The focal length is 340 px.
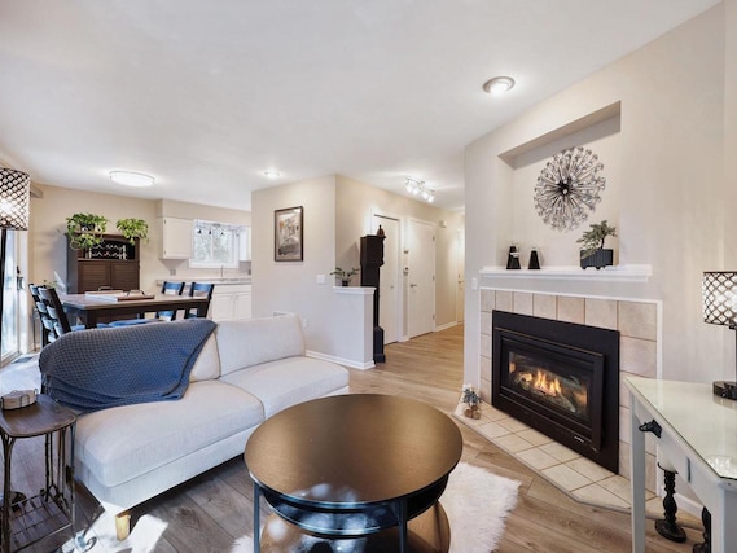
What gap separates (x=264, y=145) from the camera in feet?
11.5

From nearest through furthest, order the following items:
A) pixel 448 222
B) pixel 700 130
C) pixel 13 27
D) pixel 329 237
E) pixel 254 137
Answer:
1. pixel 700 130
2. pixel 13 27
3. pixel 254 137
4. pixel 329 237
5. pixel 448 222

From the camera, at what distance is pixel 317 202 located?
15.1 ft

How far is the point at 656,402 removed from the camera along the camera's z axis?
115 cm

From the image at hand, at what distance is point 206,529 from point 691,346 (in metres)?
2.45

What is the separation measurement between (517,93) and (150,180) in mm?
4477

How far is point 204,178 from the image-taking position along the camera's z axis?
4.83m

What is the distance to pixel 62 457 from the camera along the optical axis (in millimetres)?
1591

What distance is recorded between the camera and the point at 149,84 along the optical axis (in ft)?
7.89

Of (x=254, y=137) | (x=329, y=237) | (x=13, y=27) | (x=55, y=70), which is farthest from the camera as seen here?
(x=329, y=237)

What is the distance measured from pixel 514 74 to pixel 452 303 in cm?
548

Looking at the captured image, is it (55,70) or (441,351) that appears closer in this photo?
(55,70)

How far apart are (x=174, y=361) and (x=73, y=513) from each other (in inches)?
30.5

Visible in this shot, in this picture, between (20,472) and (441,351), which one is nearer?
(20,472)

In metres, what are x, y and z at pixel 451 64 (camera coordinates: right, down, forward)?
(0.51, -1.30, 2.07)

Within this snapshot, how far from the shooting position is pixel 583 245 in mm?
2349

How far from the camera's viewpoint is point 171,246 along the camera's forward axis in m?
6.28

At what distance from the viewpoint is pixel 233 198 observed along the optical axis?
619 cm

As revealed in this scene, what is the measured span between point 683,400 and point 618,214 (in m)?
1.37

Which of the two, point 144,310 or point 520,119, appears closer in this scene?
point 520,119

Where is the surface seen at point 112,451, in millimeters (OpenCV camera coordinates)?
(-1073, 736, 1496)

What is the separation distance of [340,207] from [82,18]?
115 inches

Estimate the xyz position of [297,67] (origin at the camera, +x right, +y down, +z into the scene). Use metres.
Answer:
(-0.44, -1.30, 2.16)
